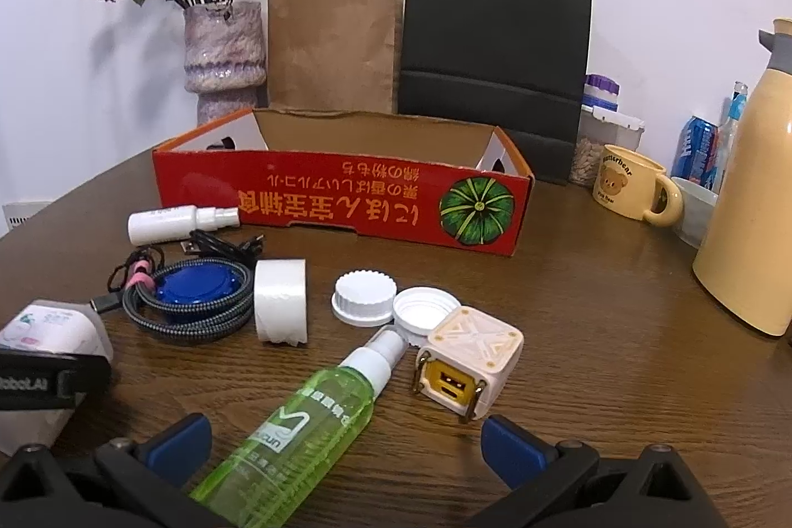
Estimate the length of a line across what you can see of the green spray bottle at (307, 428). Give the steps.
Actual span ≈ 3.1 cm
Opposite edges: (283, 404), (338, 459)
Span in the image = √((338 − 283)² + (459 − 404)²) = 78 px
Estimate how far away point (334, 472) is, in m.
0.170
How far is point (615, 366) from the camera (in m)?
0.224
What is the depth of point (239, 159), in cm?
31.7
